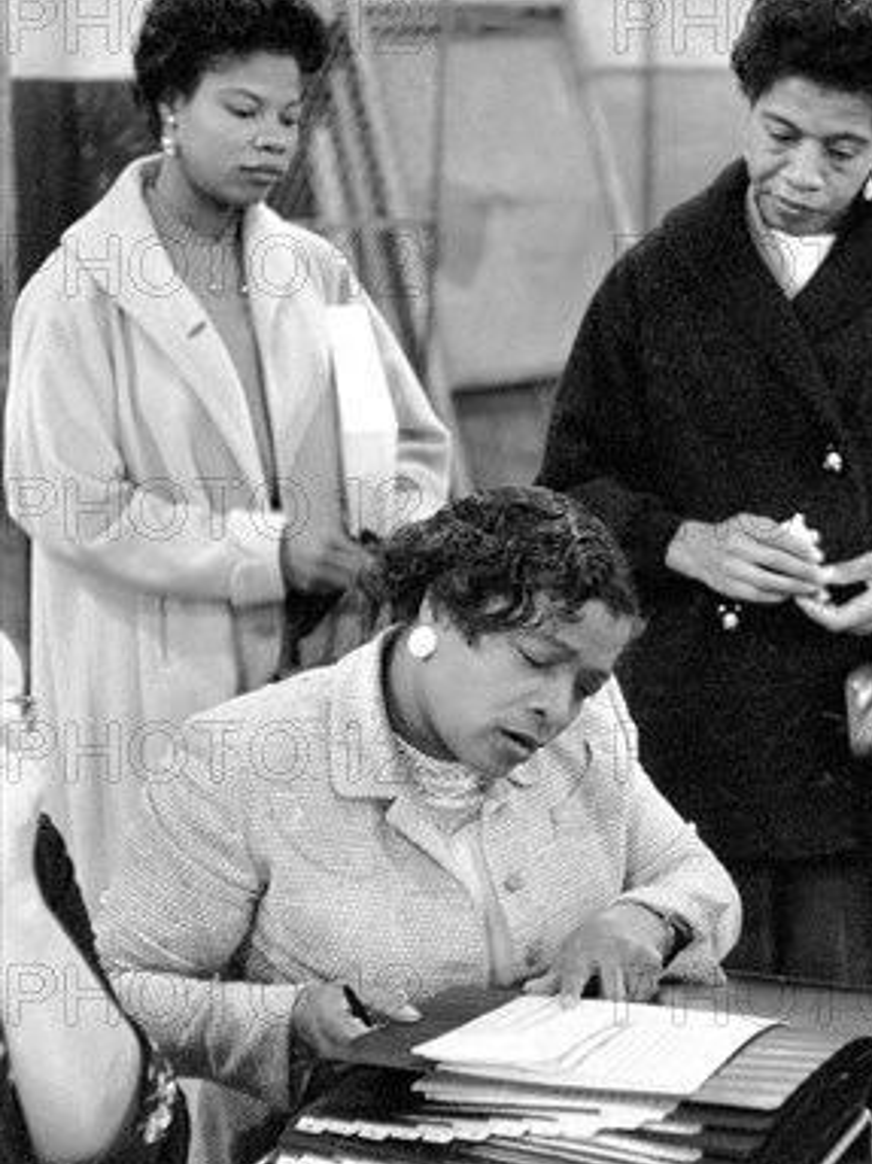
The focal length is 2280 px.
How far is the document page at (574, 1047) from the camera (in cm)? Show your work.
Edge pixels: (416, 1051), (775, 1022)
Real size: about 30.3 cm
Size in pixels = sqrt((775 - 416)^2 + (1051 - 1022)^2) = 360 px
Depth = focal length * real size / size in pixels = 2280 * 30.3 / 360 = 191.9 cm
